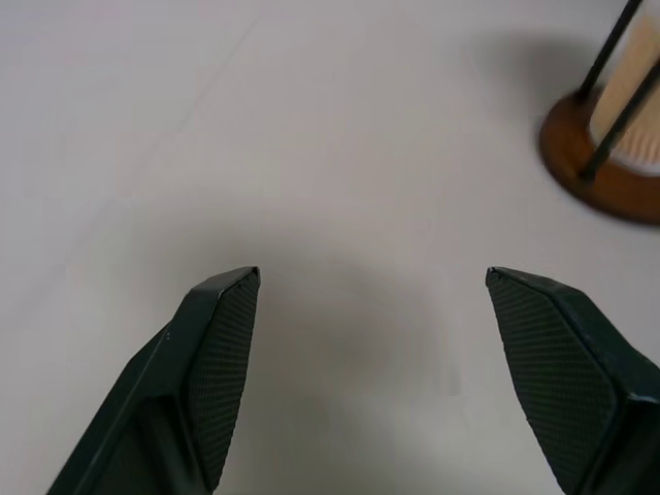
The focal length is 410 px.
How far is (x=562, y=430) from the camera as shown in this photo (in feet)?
0.232

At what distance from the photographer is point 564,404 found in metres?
0.070

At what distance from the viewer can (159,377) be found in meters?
0.061

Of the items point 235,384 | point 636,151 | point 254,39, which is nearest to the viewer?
point 235,384

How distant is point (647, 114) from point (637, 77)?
0.019 metres

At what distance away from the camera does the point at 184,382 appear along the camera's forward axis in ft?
0.197

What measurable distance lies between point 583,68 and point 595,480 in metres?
0.284

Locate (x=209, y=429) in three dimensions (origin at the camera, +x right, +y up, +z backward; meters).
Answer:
(-0.020, -0.030, -0.068)

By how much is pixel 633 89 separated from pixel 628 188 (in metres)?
0.053

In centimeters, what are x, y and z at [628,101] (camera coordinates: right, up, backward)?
(14.3, 7.1, -19.2)

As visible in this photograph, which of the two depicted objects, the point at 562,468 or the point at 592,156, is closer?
the point at 562,468

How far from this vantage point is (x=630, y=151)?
0.212 m

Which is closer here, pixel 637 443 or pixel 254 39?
pixel 637 443

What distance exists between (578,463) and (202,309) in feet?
0.227

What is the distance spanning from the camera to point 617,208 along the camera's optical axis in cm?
21.1

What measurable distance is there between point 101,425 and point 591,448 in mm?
74

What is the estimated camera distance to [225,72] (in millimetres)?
287

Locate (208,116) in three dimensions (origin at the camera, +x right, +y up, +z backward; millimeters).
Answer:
(-80, 88, -266)

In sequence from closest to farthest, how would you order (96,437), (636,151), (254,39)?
(96,437)
(636,151)
(254,39)

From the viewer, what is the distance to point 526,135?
24.2 cm

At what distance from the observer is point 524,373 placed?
0.280 ft

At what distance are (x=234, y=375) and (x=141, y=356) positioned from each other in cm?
2.1

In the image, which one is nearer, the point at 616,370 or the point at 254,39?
the point at 616,370
